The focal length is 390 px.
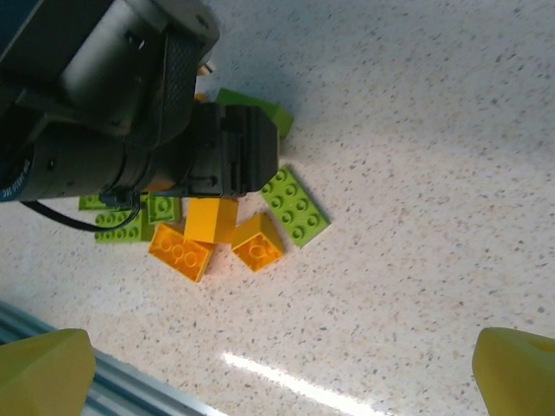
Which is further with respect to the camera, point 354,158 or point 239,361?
point 239,361

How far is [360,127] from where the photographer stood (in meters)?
0.312

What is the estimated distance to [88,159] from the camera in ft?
0.578

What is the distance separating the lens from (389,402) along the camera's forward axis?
0.278 metres

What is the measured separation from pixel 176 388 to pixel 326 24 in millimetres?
358

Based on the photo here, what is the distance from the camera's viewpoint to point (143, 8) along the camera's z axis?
0.129 meters

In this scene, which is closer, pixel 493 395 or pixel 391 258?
pixel 493 395

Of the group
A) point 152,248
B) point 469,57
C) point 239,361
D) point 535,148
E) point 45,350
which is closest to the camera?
point 45,350

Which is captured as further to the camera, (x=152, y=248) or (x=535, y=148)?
(x=152, y=248)

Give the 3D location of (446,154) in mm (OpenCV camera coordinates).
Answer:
(124, -39, 282)

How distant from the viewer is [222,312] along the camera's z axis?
1.137ft

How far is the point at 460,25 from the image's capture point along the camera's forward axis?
0.288 m

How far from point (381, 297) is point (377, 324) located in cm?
2.1

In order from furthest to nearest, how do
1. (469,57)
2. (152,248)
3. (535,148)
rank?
(152,248) → (469,57) → (535,148)

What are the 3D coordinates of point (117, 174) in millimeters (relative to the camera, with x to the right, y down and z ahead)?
(-82, -17, 197)

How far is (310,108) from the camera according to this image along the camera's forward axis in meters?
0.333

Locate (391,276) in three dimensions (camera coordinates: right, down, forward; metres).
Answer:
(0.085, 0.051, 0.288)

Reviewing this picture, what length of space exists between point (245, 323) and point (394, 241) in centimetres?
14.5

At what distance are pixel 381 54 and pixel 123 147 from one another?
222mm

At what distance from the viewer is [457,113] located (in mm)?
282

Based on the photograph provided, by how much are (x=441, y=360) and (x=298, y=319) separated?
10.9 cm

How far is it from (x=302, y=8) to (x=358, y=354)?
0.988 feet

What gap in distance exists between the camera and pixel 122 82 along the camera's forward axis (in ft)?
0.471
